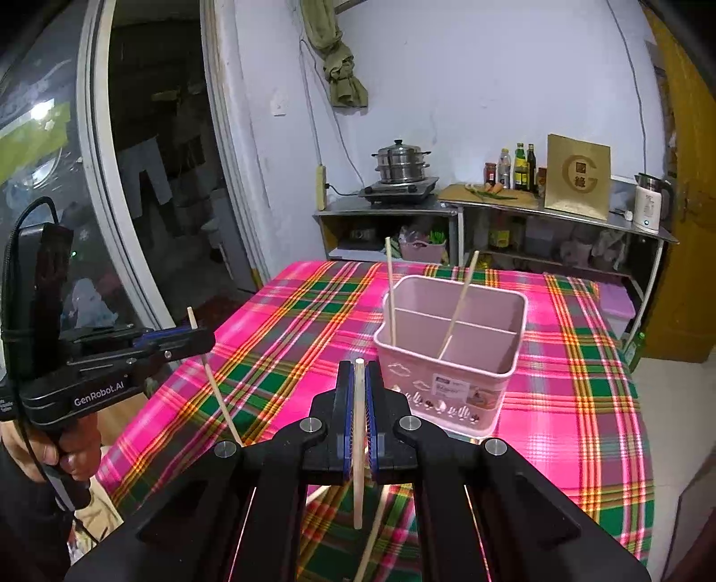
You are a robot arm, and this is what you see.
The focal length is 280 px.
### What depth does the camera see the spot at (551, 361) at, in millimetres? A rough figure will do. Tell me briefly.
Estimated at 326 mm.

### Determine whether the spot at (411, 210) is positioned at a distance of less than 700 mm from the camera. Reply YES or NO.
NO

### What depth does the camera see the spot at (441, 441) at, in millimetres? A rough figure will do. Tell me briefly.
Depth: 70 mm.

### Is the spot at (218, 283) or is the spot at (434, 251) the farther one from the camera? Tell me briefly.
Probably the spot at (218, 283).

### What distance is the spot at (424, 153) from the camera at, in millimetres? A rough figure will do. Tell me briefly.
Maybe 1172 mm.

### In this picture, how far from the camera is the spot at (507, 214), in millimetres? A rough figure will do. Tell me briefly.
The spot at (507, 214) sits about 1230 mm away.

### How far apart are the spot at (441, 441) and the spot at (507, 214) in real space, point to point, in millimetres? A rough figure will do. Tell me briefly.
Somewhere around 1472 mm.

